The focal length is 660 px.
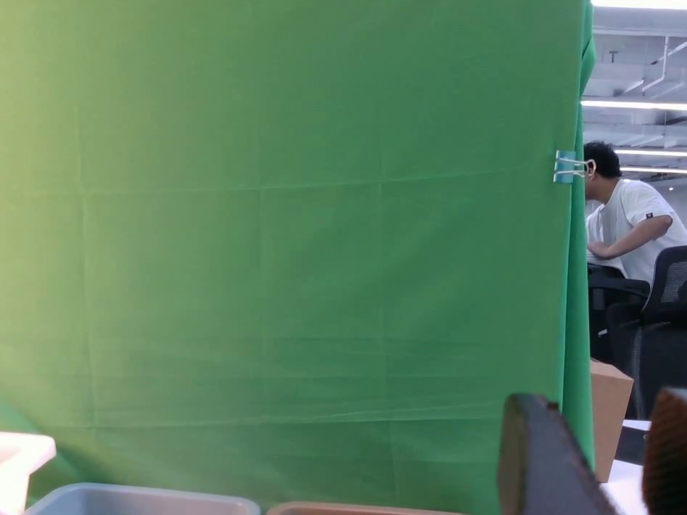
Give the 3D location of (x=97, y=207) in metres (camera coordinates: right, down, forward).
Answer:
(-0.253, -0.052, 0.687)

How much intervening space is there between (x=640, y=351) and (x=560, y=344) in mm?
915

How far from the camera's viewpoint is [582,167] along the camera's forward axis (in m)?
0.66

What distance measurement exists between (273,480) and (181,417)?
0.12m

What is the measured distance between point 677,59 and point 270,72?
18.498 feet

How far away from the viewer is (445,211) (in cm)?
66.5

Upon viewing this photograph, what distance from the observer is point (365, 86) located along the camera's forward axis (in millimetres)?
656

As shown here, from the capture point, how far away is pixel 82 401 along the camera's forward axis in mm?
714

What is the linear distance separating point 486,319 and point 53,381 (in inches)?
18.29

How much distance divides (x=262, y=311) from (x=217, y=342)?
0.196 feet

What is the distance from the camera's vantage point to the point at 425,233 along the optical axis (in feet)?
2.19

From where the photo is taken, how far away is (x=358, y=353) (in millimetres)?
688

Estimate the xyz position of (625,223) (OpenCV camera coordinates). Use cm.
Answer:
(114.6, -14.0, 265.5)

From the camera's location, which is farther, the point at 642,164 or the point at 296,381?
the point at 642,164

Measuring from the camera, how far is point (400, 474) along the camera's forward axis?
701mm

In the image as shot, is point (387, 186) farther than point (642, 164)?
No

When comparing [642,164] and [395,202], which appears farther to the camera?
[642,164]

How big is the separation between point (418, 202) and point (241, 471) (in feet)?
1.14

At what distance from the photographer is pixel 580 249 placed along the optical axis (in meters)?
0.67

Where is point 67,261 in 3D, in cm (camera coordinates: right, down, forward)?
(-28.7, 0.4, 69.7)

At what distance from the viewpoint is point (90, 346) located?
70.6 cm
